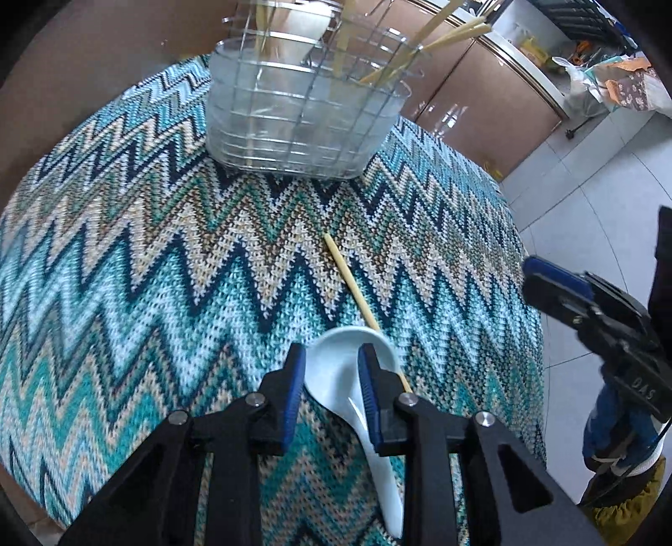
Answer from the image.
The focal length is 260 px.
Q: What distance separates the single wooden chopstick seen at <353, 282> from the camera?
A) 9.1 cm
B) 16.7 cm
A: B
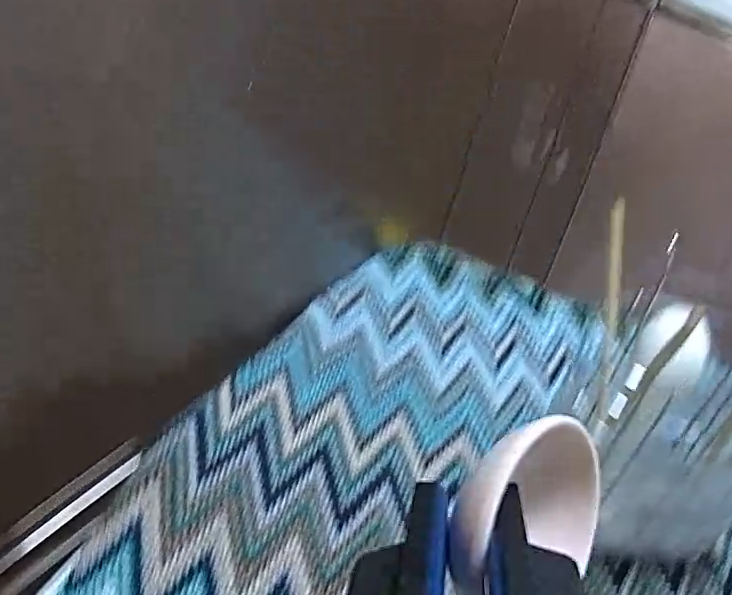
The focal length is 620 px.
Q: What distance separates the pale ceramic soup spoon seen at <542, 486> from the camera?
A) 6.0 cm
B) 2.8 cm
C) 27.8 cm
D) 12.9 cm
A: D
